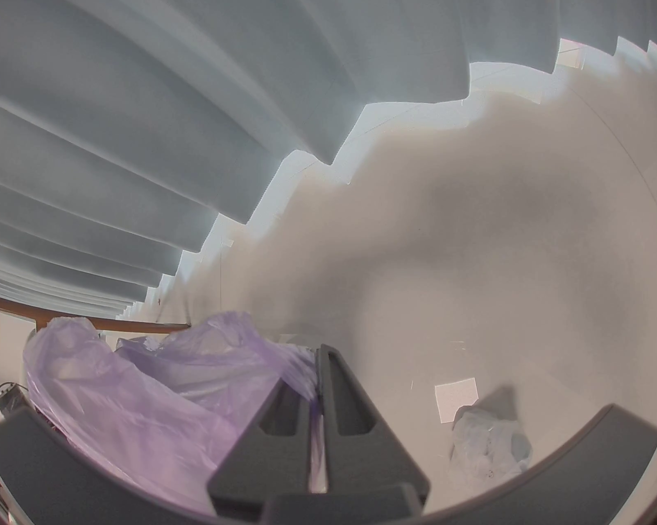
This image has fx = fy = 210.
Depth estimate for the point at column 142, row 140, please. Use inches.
7.9

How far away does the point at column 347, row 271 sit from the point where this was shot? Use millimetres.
305

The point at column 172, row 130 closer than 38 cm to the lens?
Yes.

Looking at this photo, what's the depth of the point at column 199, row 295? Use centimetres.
50.8

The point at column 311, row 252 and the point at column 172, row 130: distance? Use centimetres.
28.5

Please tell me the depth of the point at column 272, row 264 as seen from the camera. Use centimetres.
38.5

